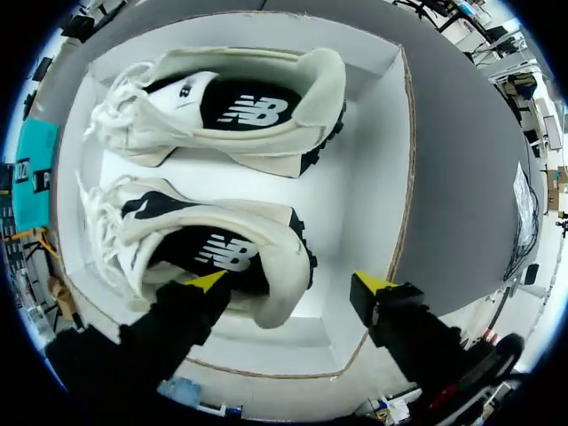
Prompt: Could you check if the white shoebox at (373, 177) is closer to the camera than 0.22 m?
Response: yes

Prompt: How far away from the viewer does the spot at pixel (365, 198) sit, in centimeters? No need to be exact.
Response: Maybe 16 cm.

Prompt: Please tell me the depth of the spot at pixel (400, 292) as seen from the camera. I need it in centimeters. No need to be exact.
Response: Estimated at 7 cm.

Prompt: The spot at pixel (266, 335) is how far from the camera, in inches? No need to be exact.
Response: Its depth is about 6 in.

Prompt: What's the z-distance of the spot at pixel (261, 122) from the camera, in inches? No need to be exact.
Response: It's roughly 6 in from the lens.

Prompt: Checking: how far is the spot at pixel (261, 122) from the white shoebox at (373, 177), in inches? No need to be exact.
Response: I get 4 in.

